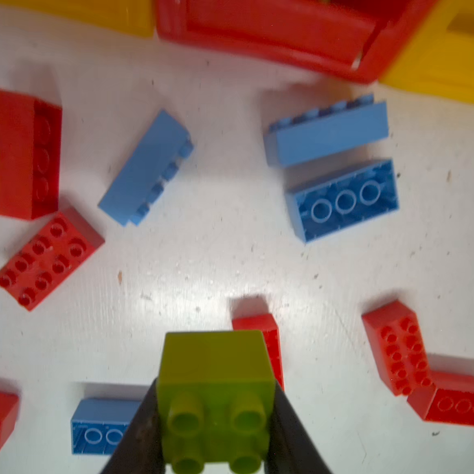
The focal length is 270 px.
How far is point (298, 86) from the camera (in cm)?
17.6
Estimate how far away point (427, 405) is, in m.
0.217
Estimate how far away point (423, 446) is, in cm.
25.9
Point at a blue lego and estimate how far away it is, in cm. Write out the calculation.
Position in the image: (136, 189)
Endpoints: (113, 219), (181, 125)
Apparent size = √((181 − 113)² + (219 − 125)²) = 116 px
Physical size ≈ 6.3 cm
Depth = focal length × physical size ÷ apparent size = 270 × 6.3 ÷ 116 = 14.7 cm
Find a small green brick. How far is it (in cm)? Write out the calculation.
Position in the image: (217, 380)
Endpoints: (158, 405), (273, 402)
Apparent size = √((273 − 158)² + (405 − 402)²) = 115 px
Physical size ≈ 3.1 cm
Depth = focal length × physical size ÷ apparent size = 270 × 3.1 ÷ 115 = 7.3 cm
